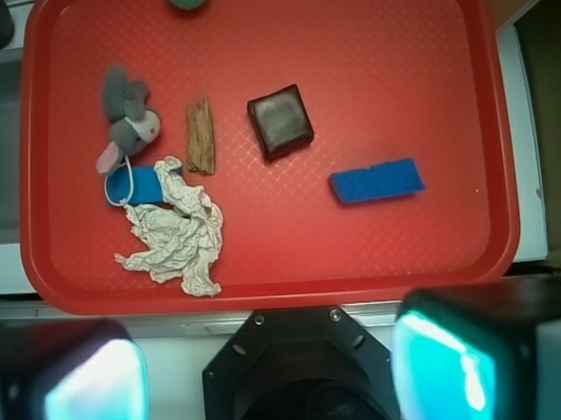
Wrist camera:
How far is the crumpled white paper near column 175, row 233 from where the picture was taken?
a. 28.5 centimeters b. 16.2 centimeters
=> a.
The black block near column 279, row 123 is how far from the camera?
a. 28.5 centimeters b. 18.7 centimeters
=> a.
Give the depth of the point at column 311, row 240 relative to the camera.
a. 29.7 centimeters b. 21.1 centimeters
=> a.
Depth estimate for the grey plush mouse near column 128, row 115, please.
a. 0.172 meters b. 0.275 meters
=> b.
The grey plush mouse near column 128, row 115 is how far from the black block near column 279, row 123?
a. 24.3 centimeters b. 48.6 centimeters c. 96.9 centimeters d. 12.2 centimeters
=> d.
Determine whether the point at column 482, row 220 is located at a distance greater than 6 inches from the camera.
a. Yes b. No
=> a.
